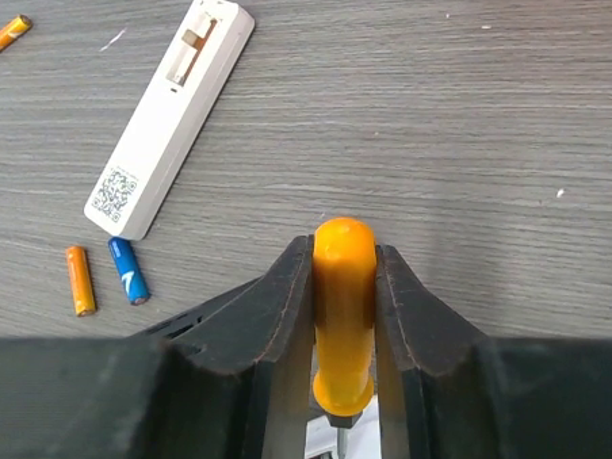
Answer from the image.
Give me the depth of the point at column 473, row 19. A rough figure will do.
25 cm.

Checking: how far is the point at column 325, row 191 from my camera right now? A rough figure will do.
27 cm.

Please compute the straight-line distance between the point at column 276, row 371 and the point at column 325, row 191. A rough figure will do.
21 cm.

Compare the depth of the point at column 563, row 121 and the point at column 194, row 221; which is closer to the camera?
The point at column 563, row 121.

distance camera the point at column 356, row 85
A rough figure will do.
27 cm.

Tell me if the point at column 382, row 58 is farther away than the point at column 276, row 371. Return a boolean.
True

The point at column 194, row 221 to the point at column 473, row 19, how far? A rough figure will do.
18 cm.

